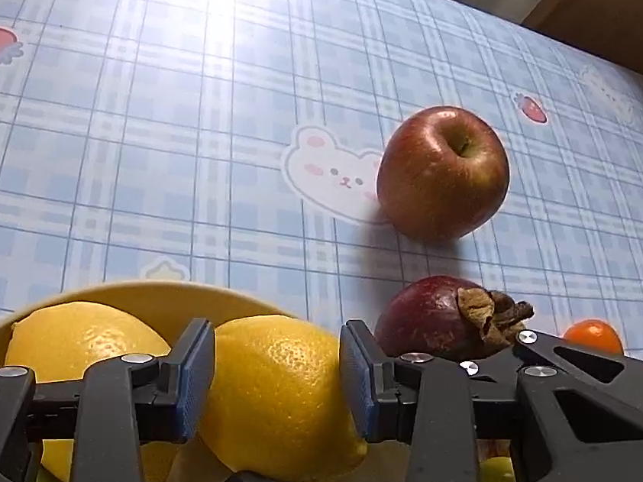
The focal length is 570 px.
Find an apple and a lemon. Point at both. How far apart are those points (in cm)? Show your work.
Apple: pixel (444, 172), depth ≈ 23.6 cm
Lemon: pixel (279, 420), depth ≈ 14.0 cm
Offset across the image ≈ 9.8 cm
Depth offset = 23.6 - 14.0 = 9.6 cm
Distance = √(offset across the image² + depth offset²) = √(9.8² + 9.6²) = 13.7 cm
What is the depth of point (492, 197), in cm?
24.3
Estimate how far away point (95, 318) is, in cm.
15.2
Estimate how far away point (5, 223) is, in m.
0.207
